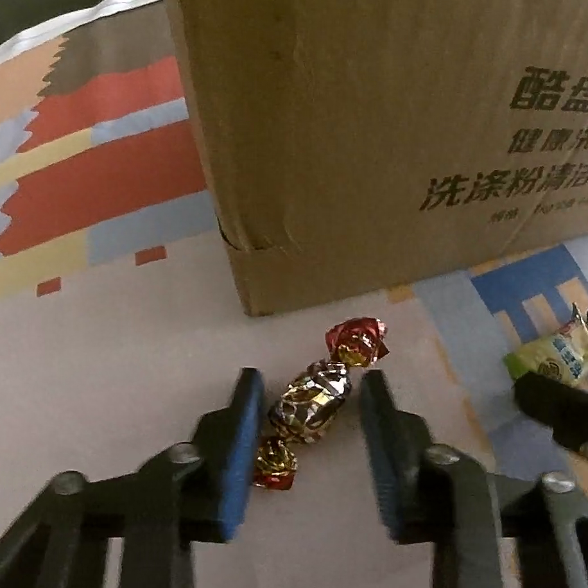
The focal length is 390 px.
**Question:** Moving the cardboard box at (442, 57) away from the photo's centre by pulling: which side is the puller on, right or left?
**Answer:** right

**Question:** Suppose two grippers wait at opposite side edges of the image. Which one, right or left, has the longer reach to the cardboard box at (442, 57)?
**Answer:** left

**Question:** Turn the photo upside down with a half-turn. Is the foil-wrapped candy at (310, 402) then to the left or right of the green packet at (567, 355)?
**Answer:** right

**Question:** In image coordinates where x increases rightward, what sign, negative or positive, does the horizontal displacement from the foil-wrapped candy at (310, 402) to the green packet at (567, 355) have?
**Answer:** positive

